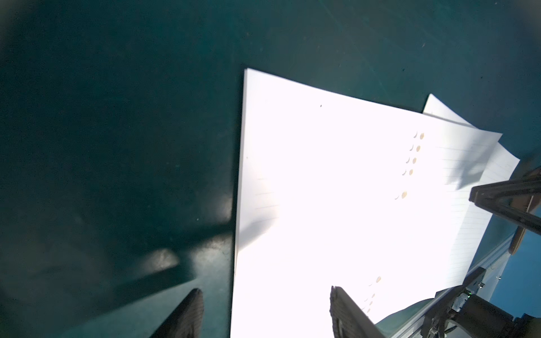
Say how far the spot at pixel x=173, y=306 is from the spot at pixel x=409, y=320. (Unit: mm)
The spot at pixel x=173, y=306 and the spot at pixel x=409, y=320 sit about 358 mm from each other.
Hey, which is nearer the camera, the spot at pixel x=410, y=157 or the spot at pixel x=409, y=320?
For the spot at pixel x=410, y=157 versus the spot at pixel x=409, y=320, closer to the camera is the spot at pixel x=410, y=157.
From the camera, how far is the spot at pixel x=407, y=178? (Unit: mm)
Along the camera's viewing axis, the spot at pixel x=407, y=178 is 169 mm out.
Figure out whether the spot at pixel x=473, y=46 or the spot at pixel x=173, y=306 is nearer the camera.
Between the spot at pixel x=173, y=306 and the spot at pixel x=473, y=46, the lens is nearest to the spot at pixel x=173, y=306.
